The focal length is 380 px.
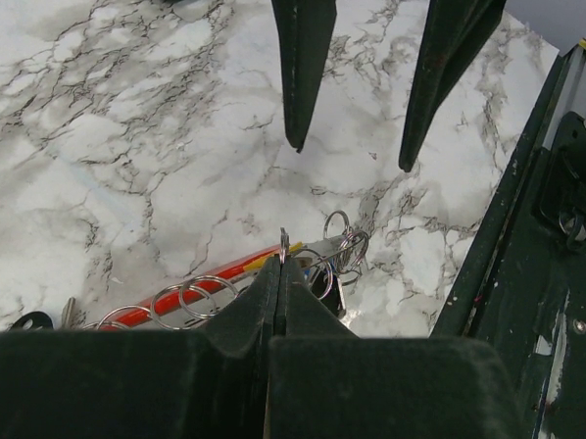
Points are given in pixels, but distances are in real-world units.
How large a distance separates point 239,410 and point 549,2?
723 millimetres

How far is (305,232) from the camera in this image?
0.267 meters

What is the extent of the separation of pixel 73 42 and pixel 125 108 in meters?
0.070

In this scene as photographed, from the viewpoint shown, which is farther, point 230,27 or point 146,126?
point 230,27

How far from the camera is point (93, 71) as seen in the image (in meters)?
0.276

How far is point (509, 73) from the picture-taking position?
1.520ft

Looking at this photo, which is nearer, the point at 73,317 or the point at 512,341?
the point at 73,317

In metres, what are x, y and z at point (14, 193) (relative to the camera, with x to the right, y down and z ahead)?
(-0.159, -0.015, 0.220)

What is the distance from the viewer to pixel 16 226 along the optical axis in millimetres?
212

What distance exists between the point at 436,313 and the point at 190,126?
221mm

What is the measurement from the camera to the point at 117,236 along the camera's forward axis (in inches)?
8.90

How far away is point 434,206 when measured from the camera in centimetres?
31.7

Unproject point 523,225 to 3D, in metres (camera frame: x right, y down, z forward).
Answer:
(0.210, 0.006, 0.342)

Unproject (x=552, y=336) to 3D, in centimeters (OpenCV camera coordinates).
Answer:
(20.0, 9.0, 28.9)

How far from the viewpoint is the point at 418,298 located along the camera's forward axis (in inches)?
10.63

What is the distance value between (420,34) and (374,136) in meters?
0.194

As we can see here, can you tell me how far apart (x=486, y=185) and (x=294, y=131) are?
0.869ft

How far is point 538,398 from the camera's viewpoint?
0.851 ft

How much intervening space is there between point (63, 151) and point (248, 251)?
13.1cm

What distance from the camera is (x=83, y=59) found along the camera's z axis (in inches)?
10.96

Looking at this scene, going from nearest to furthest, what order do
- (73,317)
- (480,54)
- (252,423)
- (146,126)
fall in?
(252,423) → (73,317) → (146,126) → (480,54)

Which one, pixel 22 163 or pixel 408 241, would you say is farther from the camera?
pixel 408 241

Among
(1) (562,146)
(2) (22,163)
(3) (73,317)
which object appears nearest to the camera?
(3) (73,317)
